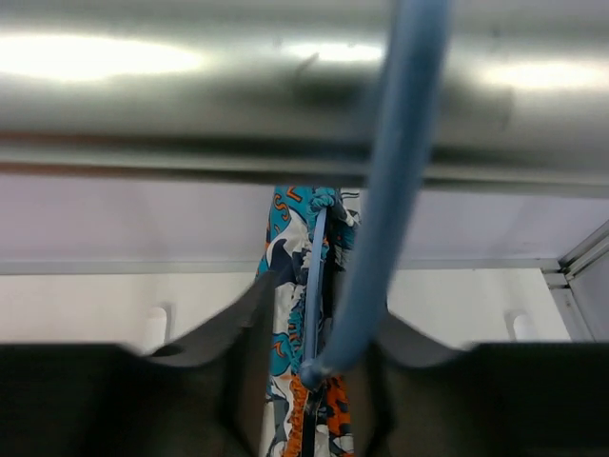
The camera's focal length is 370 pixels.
What depth does the camera see the point at <191, 299> at? No need to be exact.
Roughly 22in from the viewpoint.
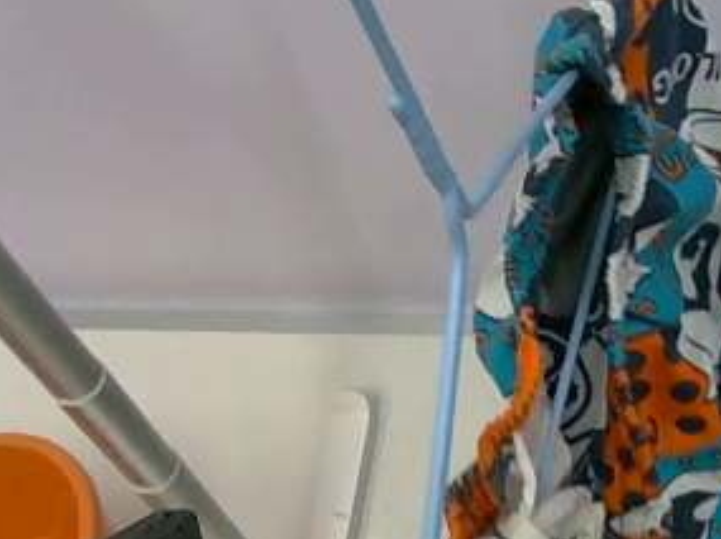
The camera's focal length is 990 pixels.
What depth does the camera see the point at <249, 145> at? No need to be exact.
Roughly 26in from the viewpoint.
